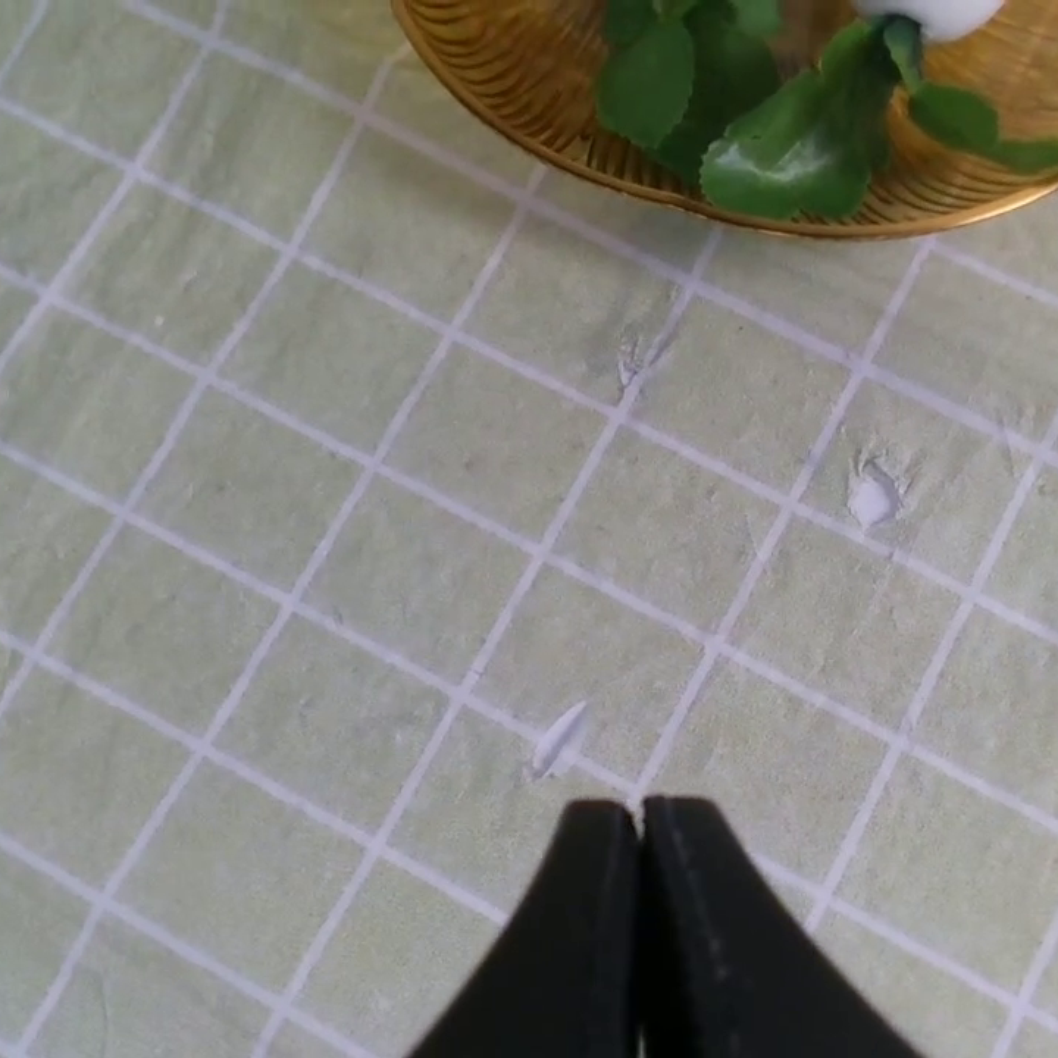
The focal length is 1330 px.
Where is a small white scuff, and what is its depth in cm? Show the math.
Pixel: (562, 736)
Endpoints: (532, 779), (586, 702)
Span in the image = √((586 - 532)² + (779 - 702)²) = 94 px
Physical span ≈ 2.2 cm
Depth = focal length × physical span / span in the image = 1330 × 2.2 / 94 = 31.1 cm
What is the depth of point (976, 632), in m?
0.32
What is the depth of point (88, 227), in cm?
34.7
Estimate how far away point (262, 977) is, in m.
0.30
